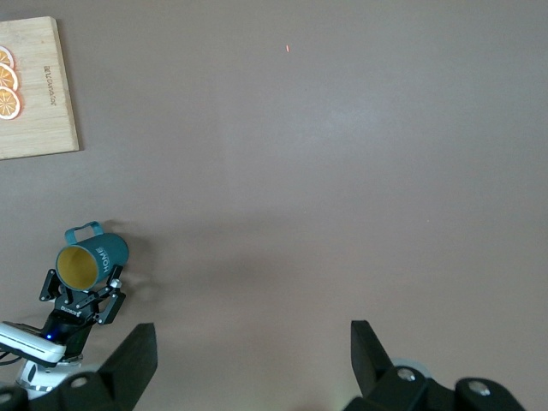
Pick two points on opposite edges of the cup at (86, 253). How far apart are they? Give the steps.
True size ≈ 11.8 cm
Edge pixels: (57, 275), (114, 234)
Apparent size = √((114 − 57)² + (275 − 234)²) = 70 px
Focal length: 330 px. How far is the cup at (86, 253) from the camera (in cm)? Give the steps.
Depth = focal length × true size / apparent size = 330 × 11.8 / 70 = 55.6 cm
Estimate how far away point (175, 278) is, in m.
0.659
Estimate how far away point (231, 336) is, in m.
0.672
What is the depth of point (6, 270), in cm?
66.9
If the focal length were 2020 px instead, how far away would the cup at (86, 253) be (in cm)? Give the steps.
Depth = focal length × true size / apparent size = 2020 × 11.8 / 70 = 340.5 cm
